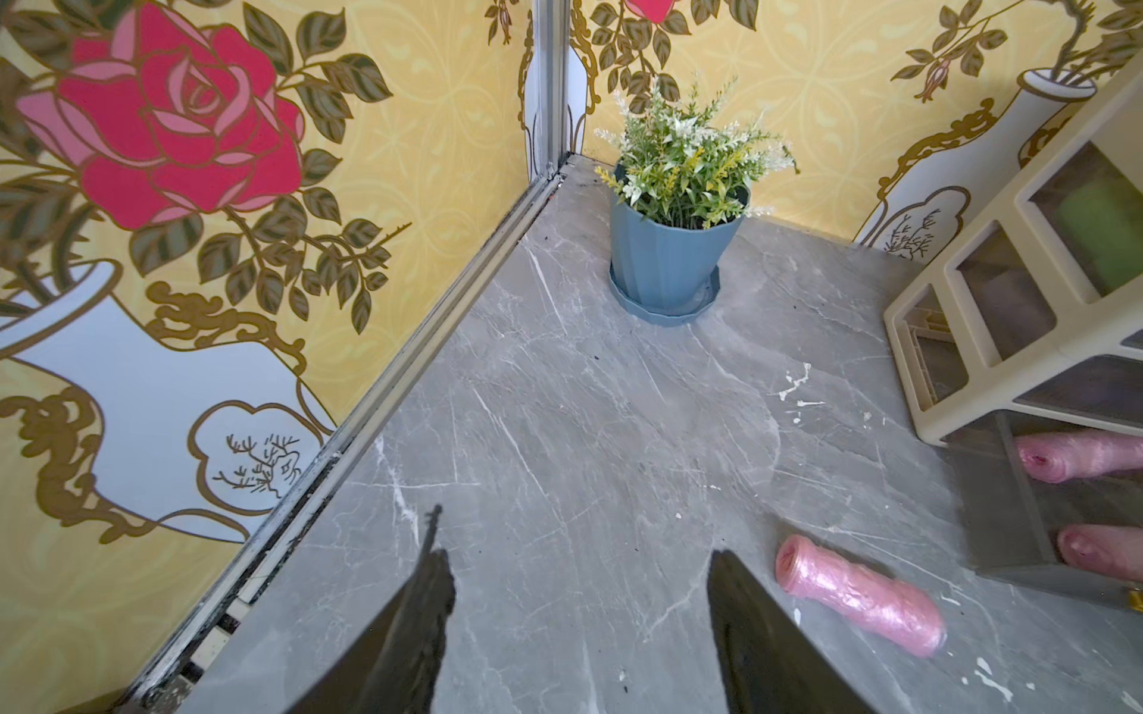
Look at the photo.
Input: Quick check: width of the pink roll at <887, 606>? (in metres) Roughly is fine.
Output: 0.04 metres
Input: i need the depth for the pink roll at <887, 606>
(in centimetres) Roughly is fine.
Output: 28 centimetres
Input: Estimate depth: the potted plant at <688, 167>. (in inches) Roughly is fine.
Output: 13 inches
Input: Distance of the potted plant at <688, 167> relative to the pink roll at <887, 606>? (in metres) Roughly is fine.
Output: 0.34 metres
